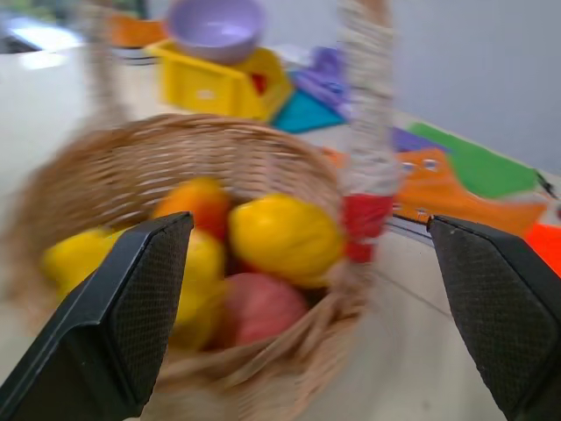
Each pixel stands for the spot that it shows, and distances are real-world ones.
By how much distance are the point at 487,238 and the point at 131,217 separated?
0.830ft

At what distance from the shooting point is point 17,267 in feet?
0.48

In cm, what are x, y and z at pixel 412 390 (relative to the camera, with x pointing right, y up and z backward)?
(8.7, -11.5, -21.9)

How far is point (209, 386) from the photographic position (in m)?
0.12

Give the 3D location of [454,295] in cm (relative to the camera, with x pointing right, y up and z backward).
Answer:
(4.5, -2.1, -8.7)

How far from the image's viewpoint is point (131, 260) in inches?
2.66

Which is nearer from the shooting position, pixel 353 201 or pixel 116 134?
pixel 353 201

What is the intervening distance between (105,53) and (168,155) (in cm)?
8.4

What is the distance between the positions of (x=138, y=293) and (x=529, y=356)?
0.238 feet

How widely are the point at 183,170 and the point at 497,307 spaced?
24.5 centimetres

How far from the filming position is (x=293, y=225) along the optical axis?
0.691 ft

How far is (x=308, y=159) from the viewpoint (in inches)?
9.52

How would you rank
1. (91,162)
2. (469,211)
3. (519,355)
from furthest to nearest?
1. (469,211)
2. (91,162)
3. (519,355)

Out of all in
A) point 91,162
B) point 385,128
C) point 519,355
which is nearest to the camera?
point 519,355

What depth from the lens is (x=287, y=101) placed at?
1.834 ft

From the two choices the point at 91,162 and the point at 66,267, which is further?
the point at 91,162

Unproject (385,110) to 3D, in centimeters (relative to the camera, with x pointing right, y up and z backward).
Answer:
(3.8, 3.5, -12.0)

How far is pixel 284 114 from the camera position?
531 mm

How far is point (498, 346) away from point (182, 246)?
0.253ft

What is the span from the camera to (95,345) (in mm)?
57

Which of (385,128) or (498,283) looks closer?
(498,283)

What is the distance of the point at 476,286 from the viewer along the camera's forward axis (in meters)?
0.08
